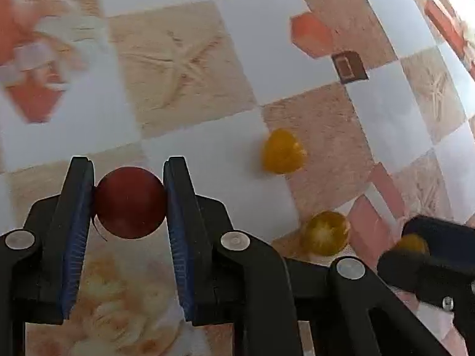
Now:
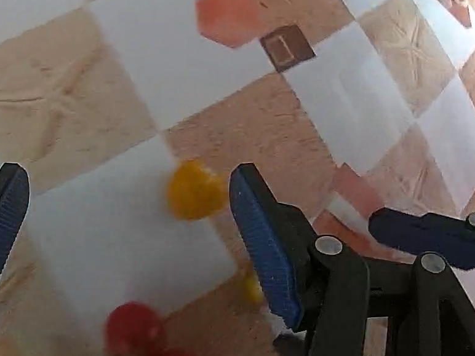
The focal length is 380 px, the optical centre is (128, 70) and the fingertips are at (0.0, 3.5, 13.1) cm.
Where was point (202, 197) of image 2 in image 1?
[289, 157]
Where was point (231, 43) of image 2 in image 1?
[312, 54]
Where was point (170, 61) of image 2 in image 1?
[269, 56]
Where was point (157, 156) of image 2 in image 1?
[255, 123]
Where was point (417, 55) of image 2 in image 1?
[439, 98]
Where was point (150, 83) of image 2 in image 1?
[254, 69]
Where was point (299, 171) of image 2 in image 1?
[349, 160]
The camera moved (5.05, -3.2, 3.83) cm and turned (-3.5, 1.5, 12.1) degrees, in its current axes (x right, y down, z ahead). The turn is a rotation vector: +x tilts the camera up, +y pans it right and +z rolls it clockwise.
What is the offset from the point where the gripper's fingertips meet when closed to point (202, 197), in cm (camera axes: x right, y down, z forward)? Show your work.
Match in image 1: (289, 157)
Lens distortion: large, but it mostly cancels out here
Without the rotation = (289, 157) rotated by (3.5, -1.5, -12.1) degrees = (288, 98)
Parallax in y = 98 - 197 = -99 px
Pixels from centre = 98 - 70 = 28 px
Depth = (focal length × move down - pixels from centre × move ahead) / parallax = (380 × (-3.2) - 28 × 3.83) / (-99) = (-1216 - 107.24) / (-99) = -1323.24 / (-99) = 13.4 cm
Right of the camera ≈ 2.8 cm
Down from the camera ≈ 4.7 cm
From the fingertips = (right, down, depth) - fingertips = (2.8, 4.7, 13.4) - (0.0, 3.5, 13.1) = (2.8, 1.2, 0.3) cm
If I closed now, would that point be between the fingertips? maybe
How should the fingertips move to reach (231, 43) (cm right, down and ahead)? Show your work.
Match in image 1: (312, 54)
Lens distortion: too large to triangulate
Depth ≈ 16.9 cm
Right of the camera ≈ 4.7 cm
Down from the camera ≈ -1.3 cm
From the fingertips = (right, down, depth) - fingertips = (4.7, -1.3, 16.9) - (0.0, 3.5, 13.1) = (4.7, -4.8, 3.8) cm
If I closed now, would that point be between the fingertips? no
